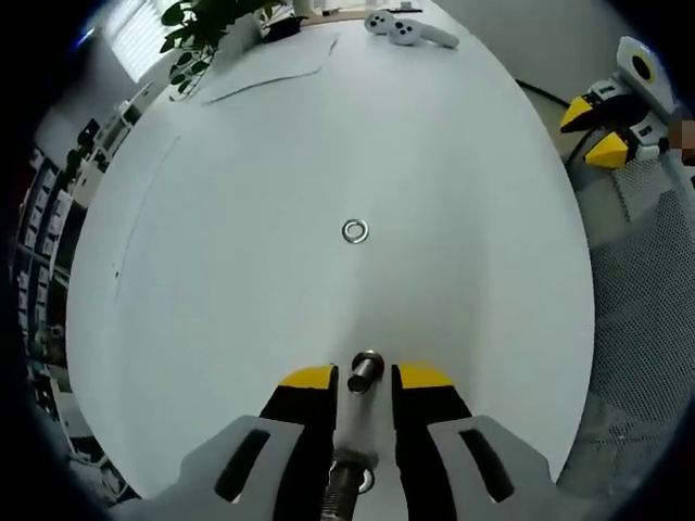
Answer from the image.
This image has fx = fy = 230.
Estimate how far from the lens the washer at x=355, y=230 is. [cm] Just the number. 17.2
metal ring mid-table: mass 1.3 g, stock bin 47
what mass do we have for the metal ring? 1.3 g
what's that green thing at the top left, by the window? It's a leafy plant.
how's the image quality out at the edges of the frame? The edges are dark and distorted, like a fisheye lens.
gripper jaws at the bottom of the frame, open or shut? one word Open
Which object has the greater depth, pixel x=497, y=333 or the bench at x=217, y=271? bench at x=217, y=271
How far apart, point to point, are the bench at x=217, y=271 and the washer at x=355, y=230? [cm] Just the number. 12.8
